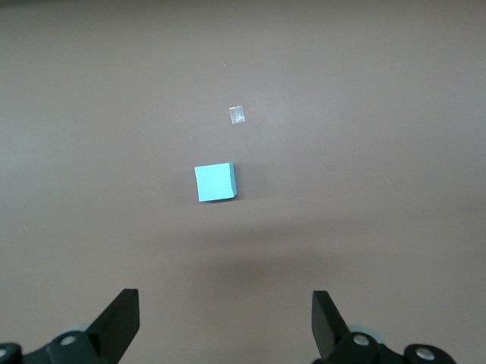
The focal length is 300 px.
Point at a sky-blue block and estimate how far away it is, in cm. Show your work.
Location: (215, 178)
Endpoints: (197, 184), (235, 179)
Size in the image = √((235 − 197)² + (184 − 179)²) = 38 px
Physical size ≈ 6.6 cm
Distance = focal length × physical size ÷ size in the image = 300 × 6.6 ÷ 38 = 52.1 cm
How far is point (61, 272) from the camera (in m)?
0.584
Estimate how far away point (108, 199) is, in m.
0.568
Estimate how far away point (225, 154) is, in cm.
54.8
